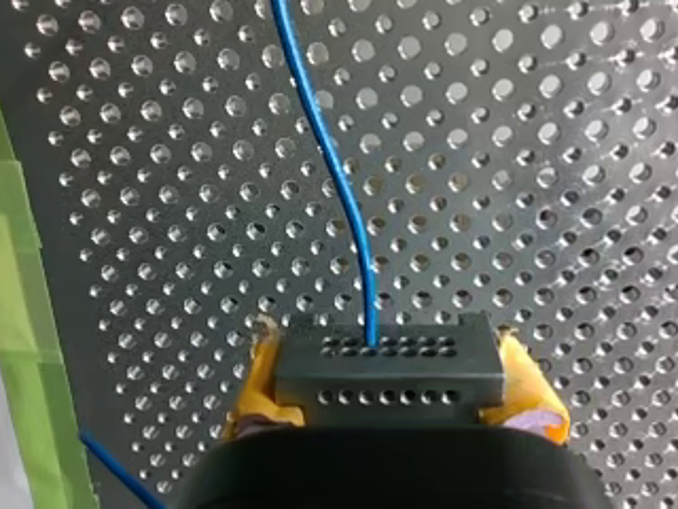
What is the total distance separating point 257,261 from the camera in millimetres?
327

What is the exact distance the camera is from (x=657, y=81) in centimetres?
26.7

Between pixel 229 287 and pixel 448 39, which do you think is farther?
pixel 229 287

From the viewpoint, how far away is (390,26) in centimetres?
27.4

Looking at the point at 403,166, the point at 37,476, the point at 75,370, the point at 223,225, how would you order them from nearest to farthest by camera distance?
the point at 403,166 < the point at 223,225 < the point at 75,370 < the point at 37,476

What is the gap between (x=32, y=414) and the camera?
1.255 ft

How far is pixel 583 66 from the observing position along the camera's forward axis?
0.268 metres

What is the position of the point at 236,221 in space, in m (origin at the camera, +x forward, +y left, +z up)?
(0.318, 0.050, 0.016)

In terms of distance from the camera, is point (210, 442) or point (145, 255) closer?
point (145, 255)

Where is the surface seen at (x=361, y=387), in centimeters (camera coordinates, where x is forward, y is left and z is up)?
(11.3, -0.4, -2.4)

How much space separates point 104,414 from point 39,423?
0.138 feet

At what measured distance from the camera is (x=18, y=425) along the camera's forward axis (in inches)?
15.26

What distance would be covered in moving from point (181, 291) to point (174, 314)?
0.59 inches

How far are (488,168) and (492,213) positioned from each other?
22mm

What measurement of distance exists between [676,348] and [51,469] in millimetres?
364

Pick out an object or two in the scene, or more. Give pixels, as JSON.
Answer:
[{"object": "connector", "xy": [388, 357]}, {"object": "blue cable", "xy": [335, 160]}]

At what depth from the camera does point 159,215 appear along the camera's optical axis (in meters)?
0.325

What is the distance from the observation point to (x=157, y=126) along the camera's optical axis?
30.6 centimetres
